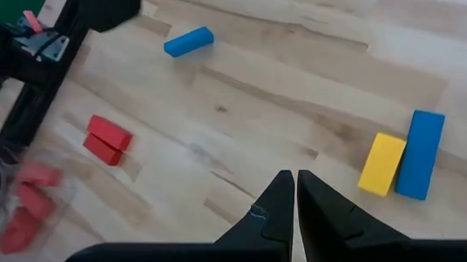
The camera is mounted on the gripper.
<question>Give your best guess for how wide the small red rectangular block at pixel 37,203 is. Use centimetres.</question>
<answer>About 4.0 centimetres</answer>
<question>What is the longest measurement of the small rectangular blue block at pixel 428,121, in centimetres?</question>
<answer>About 8.9 centimetres</answer>
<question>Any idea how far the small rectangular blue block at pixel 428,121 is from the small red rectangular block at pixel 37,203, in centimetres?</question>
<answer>About 61.3 centimetres</answer>
